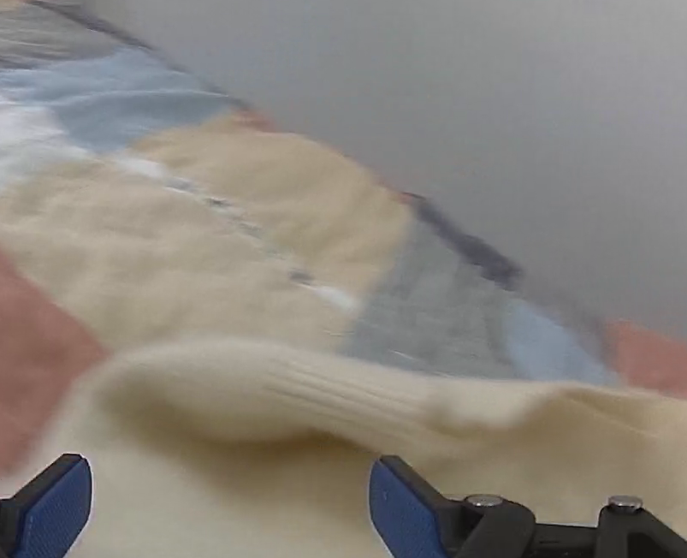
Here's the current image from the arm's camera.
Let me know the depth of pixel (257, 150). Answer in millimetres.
The camera is 650 mm from pixel (257, 150).
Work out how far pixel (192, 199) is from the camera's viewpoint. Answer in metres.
The camera is 0.503 m from pixel (192, 199).
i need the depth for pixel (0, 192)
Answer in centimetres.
It's roughly 38.0 cm from the lens.
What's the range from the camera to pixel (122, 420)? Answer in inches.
Roughly 9.1 in.
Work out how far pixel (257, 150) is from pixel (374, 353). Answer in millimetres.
It comes to 289 mm.
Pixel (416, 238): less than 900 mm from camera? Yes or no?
yes
